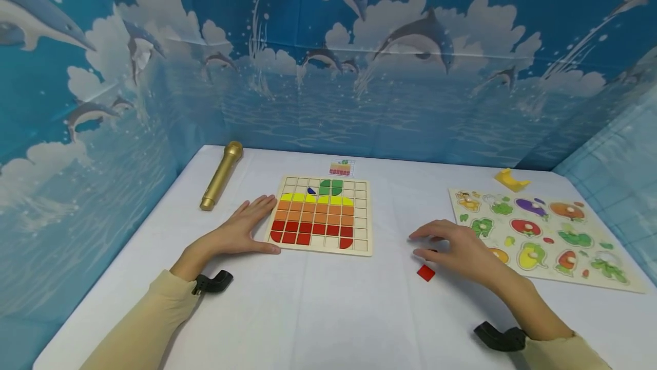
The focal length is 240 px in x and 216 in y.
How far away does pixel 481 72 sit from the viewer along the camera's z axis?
1.585 ft

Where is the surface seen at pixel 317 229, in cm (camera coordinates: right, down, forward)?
(-0.5, 10.5, 51.9)

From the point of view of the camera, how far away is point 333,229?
52.0 cm

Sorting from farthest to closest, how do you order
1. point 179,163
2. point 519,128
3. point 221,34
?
point 179,163
point 519,128
point 221,34

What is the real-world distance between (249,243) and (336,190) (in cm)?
24.5

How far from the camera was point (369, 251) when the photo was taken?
484mm

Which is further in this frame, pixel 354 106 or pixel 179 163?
pixel 179 163

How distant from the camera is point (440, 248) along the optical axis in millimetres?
483

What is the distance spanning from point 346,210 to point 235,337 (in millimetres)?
325

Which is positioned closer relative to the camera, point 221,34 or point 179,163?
point 221,34

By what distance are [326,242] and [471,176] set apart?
0.434 meters

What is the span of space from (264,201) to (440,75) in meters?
0.477

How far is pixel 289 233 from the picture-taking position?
1.682 feet

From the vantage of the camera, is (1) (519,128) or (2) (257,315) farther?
(1) (519,128)

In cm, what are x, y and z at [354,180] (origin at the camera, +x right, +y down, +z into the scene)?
(9.0, -1.1, 61.9)

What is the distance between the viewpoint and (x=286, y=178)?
62.5cm

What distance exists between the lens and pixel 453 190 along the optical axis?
595mm

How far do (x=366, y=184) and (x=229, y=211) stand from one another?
333 millimetres

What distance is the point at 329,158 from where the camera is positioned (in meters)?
0.688

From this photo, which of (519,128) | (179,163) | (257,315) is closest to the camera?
(257,315)

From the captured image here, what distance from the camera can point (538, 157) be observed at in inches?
25.05

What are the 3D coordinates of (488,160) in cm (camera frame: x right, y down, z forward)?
(45.2, -7.2, 65.2)

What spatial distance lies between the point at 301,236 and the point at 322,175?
19.8cm
